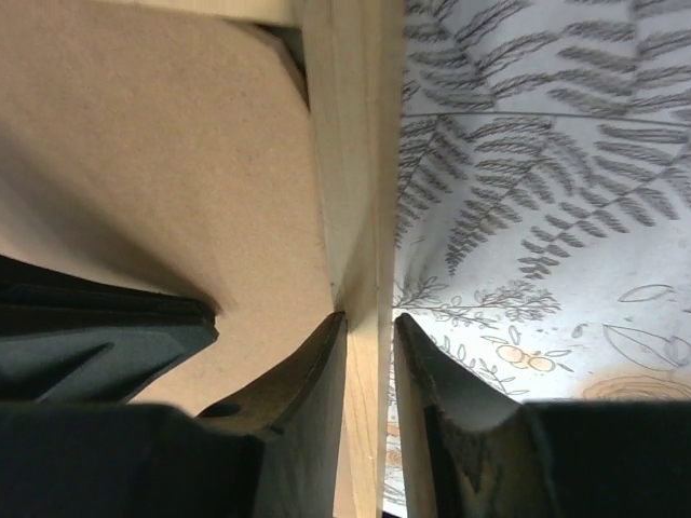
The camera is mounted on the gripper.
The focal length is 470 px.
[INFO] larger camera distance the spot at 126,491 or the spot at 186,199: The spot at 186,199.
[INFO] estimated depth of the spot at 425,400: 3.0 in.
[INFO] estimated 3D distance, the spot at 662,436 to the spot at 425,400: 1.9 in.
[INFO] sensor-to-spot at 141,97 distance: 4.9 in.
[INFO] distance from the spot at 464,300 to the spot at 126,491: 4.9 in.
